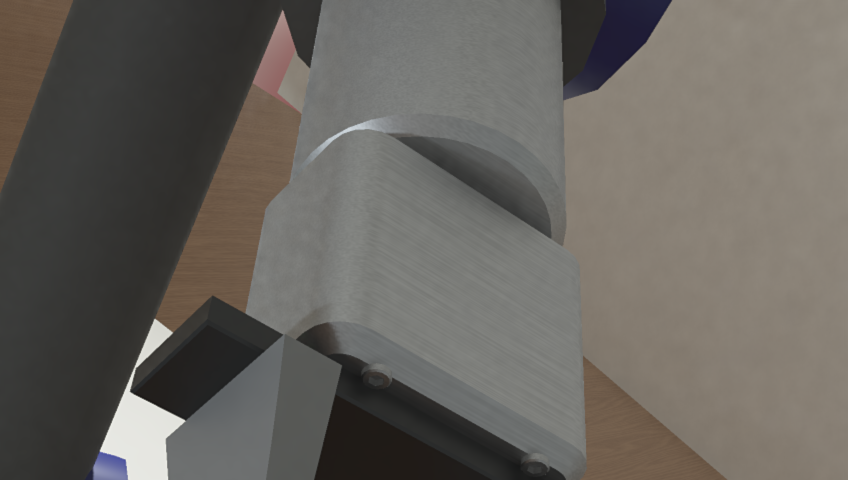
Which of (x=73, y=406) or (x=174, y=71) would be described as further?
(x=73, y=406)

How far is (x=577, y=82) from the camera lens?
39.2cm

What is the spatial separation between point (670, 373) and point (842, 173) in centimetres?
74.4

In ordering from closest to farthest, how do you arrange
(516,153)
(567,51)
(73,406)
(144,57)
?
(516,153), (567,51), (144,57), (73,406)

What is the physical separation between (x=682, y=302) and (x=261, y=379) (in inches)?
154.49

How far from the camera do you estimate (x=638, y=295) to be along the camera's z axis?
419.6 cm

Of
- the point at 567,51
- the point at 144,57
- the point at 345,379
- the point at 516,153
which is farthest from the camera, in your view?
the point at 144,57

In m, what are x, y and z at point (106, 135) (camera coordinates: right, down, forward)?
(-0.122, -0.040, 0.553)

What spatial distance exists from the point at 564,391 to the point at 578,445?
1.1 centimetres

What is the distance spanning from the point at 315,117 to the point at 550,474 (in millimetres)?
87

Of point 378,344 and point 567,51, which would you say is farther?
point 567,51

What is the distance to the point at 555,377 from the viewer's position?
0.838 feet

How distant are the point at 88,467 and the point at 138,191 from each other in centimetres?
13.3

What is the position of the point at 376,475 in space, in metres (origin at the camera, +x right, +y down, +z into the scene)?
(-0.008, 0.039, 0.241)

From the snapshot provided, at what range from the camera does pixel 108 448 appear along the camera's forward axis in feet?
3.307

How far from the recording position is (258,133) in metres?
5.117

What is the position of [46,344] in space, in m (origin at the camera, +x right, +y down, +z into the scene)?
(-0.150, 0.042, 0.574)

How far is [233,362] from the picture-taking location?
22.3cm

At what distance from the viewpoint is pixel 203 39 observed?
1.799ft

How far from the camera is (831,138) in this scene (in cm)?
378.1

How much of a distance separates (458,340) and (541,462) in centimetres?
2.5

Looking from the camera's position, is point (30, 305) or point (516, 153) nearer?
point (516, 153)

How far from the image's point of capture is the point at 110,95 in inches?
21.66
